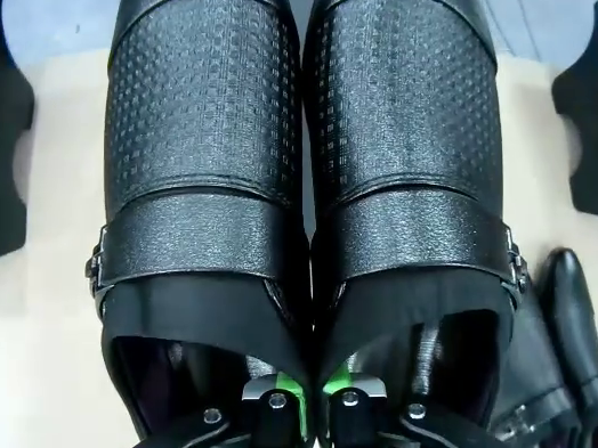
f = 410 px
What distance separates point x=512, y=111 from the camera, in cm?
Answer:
41.7
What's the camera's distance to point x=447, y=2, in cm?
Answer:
12.1
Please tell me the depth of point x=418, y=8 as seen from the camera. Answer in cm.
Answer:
12.0
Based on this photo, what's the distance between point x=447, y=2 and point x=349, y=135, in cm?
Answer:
6.1
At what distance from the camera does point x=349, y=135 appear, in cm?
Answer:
11.9
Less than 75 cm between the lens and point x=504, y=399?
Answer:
Yes
